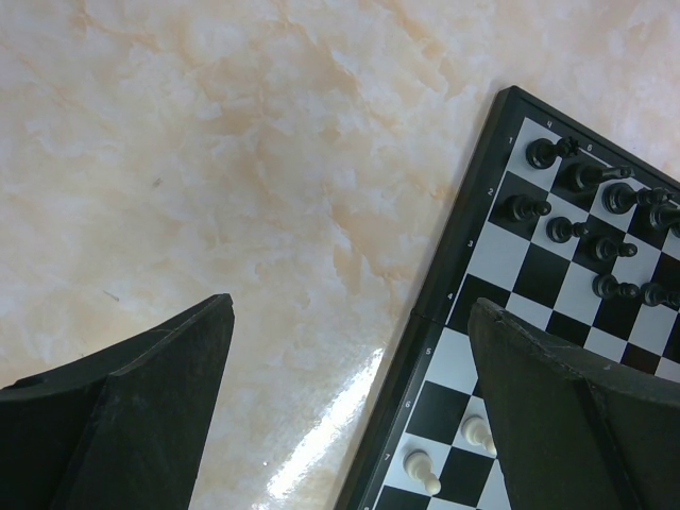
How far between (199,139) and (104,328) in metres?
0.11

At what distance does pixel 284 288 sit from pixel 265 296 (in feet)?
0.04

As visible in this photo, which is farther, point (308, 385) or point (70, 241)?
point (308, 385)

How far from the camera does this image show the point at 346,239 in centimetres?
23.3

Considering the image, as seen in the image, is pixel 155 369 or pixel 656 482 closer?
pixel 656 482

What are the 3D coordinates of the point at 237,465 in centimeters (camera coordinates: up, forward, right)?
(-11.5, 22.6, -5.9)

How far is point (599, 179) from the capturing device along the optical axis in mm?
243

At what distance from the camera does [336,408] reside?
0.24 m

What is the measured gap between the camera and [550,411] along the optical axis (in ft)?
0.28

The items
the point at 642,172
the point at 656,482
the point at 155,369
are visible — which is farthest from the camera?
the point at 642,172

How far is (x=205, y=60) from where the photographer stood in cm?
20.8

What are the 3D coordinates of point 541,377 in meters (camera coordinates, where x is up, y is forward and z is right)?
(-0.027, 0.091, 0.043)

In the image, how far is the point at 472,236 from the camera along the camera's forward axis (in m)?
0.23

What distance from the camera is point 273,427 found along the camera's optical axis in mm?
230

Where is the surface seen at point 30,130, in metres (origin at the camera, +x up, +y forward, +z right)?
(0.059, 0.192, -0.147)

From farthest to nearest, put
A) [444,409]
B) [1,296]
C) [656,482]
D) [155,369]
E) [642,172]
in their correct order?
1. [642,172]
2. [444,409]
3. [1,296]
4. [155,369]
5. [656,482]

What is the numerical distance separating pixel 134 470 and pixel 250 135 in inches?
6.69

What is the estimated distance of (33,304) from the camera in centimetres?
19.7

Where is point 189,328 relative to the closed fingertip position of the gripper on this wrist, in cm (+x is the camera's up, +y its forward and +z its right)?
(-0.1, -3.7, -4.3)

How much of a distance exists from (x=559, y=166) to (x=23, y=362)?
303 millimetres

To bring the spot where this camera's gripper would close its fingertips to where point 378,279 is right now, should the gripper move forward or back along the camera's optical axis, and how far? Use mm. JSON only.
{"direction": "forward", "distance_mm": 89}

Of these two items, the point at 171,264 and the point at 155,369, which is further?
the point at 171,264

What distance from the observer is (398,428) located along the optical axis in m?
0.23

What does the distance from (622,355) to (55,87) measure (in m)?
0.35

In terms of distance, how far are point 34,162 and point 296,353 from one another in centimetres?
15.9

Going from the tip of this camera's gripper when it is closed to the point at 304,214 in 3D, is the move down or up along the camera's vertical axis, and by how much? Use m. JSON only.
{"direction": "up", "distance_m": 0.042}

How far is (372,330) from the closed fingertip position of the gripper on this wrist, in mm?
95
